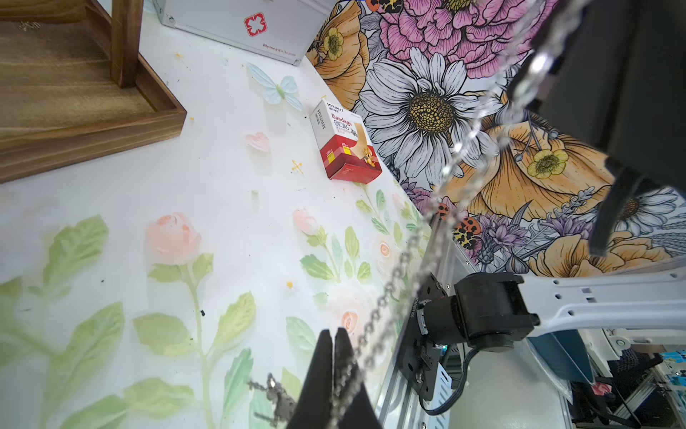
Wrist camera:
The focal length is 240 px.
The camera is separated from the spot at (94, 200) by 206 mm.
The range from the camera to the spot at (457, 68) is 505 mm.
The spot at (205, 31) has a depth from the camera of 372 mm.
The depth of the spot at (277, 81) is 452 mm.
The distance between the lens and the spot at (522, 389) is 524 mm.
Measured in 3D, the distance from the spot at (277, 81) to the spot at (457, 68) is 373 mm.
